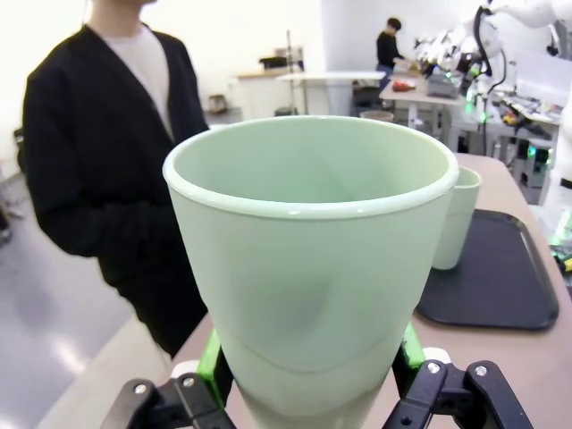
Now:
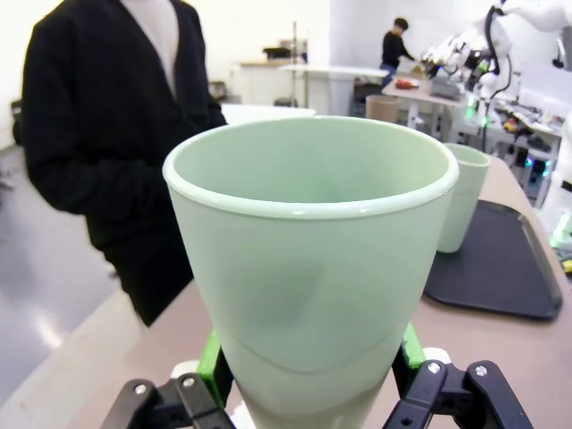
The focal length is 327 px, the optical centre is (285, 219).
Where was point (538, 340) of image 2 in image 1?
[534, 351]
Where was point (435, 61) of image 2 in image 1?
[430, 60]
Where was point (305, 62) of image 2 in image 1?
[301, 70]
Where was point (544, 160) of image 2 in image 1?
[547, 148]
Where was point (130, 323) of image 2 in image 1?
[150, 349]
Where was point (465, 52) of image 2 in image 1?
[456, 55]
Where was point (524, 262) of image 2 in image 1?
[521, 271]
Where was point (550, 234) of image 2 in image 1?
[552, 232]
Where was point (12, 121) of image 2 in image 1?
[16, 149]
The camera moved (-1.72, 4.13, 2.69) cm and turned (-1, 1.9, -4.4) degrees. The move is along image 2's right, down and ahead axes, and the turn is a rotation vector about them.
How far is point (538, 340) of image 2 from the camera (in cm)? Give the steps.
In image 1: (534, 351)
Lens distortion: too large to triangulate
Estimated depth ≈ 31.6 cm
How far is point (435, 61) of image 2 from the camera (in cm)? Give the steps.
In image 1: (430, 60)
Lens distortion: too large to triangulate
Estimated depth ≈ 190.8 cm
